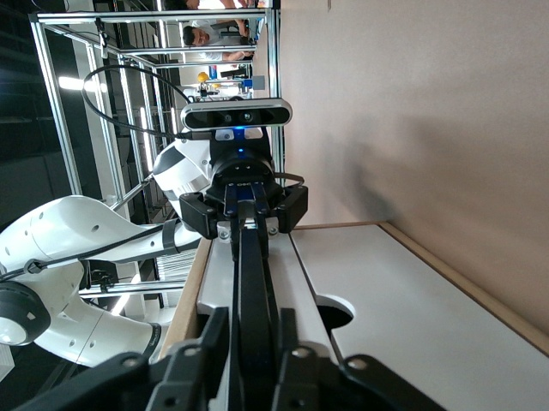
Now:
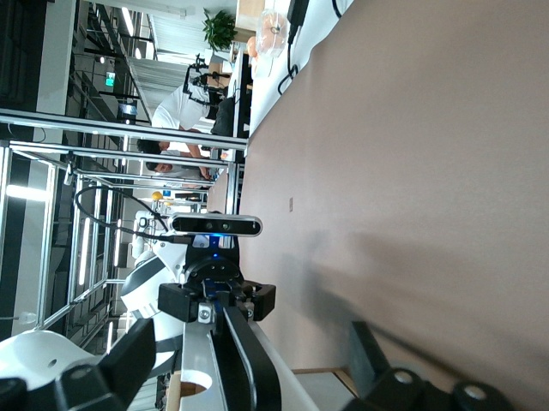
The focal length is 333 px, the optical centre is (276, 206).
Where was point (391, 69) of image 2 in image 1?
out of view
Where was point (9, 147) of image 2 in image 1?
[39, 22]
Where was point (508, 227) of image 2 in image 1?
out of view
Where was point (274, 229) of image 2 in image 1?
[314, 47]
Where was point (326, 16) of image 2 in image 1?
out of view
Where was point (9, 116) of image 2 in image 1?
out of view
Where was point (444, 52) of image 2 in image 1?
out of view
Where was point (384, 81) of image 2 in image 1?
out of view
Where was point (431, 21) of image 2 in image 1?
out of view
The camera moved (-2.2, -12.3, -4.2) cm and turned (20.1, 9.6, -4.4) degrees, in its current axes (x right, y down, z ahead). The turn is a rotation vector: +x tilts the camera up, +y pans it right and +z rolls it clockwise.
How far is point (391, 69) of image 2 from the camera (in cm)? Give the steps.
In image 1: out of view, so can't triangulate
Depth ≈ 35.8 cm
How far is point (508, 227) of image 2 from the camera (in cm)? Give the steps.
In image 1: out of view, so can't triangulate
Depth ≈ 21.3 cm
